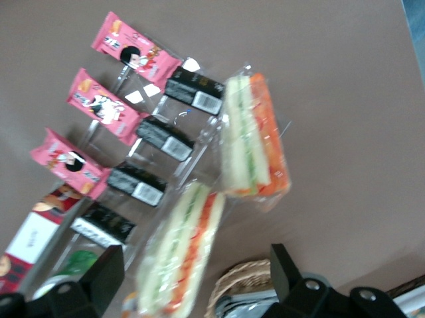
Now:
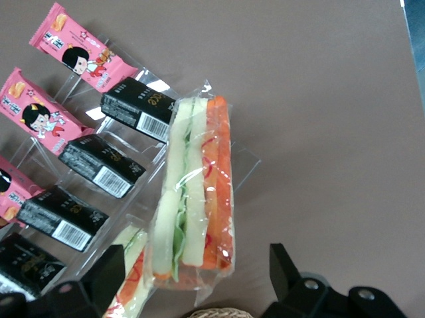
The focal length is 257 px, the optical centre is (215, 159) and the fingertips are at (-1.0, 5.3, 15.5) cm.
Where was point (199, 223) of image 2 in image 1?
[263, 159]
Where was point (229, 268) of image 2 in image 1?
[285, 187]
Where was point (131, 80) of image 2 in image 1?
[181, 68]
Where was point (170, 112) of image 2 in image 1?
[217, 90]
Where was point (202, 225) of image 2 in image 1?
[265, 160]
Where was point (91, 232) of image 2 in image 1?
[161, 191]
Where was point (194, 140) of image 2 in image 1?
[246, 105]
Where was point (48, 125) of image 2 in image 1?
[112, 112]
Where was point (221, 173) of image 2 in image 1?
[271, 126]
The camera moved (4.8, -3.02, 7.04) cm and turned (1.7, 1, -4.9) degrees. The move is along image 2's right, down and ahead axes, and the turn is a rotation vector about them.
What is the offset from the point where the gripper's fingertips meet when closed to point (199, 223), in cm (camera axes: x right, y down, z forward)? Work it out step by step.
In image 1: (263, 159)
Lens distortion: small
Corrected for the turn = (263, 159) rotated by (-1.7, -1, 4.9) degrees = (258, 171)
Shift in x = 258 - 199 = 59 px
Pixels from centre = 258 - 215 = 43 px
Depth = (focal length * move right - pixels from centre * move ahead) / shift = (257 * 4.8 - 43 * 7.04) / 59 = (1233.6 - 302.72) / 59 = 930.88 / 59 = 15.8 cm
Right of the camera = (x - centre x) * depth / focal length = (199 - 215) * 15.8 / 257 = -1.0 cm
Down from the camera = (y - centre y) * depth / focal length = (223 - 159) * 15.8 / 257 = 3.9 cm
Offset = (right, down, depth) - fingertips = (-1.0, 3.9, 15.8) - (-1.0, 5.3, 15.5) = (0.0, -1.4, 0.3) cm
Between the fingers? maybe
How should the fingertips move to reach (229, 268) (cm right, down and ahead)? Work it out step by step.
In image 1: (285, 187)
Lens distortion: small
Corrected for the turn = (285, 187) rotated by (-1.7, -1, 4.9) degrees = (278, 200)
Shift in y = 200 - 268 = -68 px
Pixels from centre = 200 - 159 = 41 px
Depth = (focal length * move down - pixels from centre * move ahead) / shift = (257 * (-3.02) - 41 * 7.04) / (-68) = (-776.14 - 288.64) / (-68) = -1064.78 / (-68) = 15.7 cm
Right of the camera = (x - centre x) * depth / focal length = (229 - 215) * 15.7 / 257 = 0.9 cm
Down from the camera = (y - centre y) * depth / focal length = (268 - 159) * 15.7 / 257 = 6.7 cm
Offset = (right, down, depth) - fingertips = (0.9, 6.7, 15.7) - (-1.0, 5.3, 15.5) = (1.9, 1.4, 0.2) cm
Between the fingers? maybe
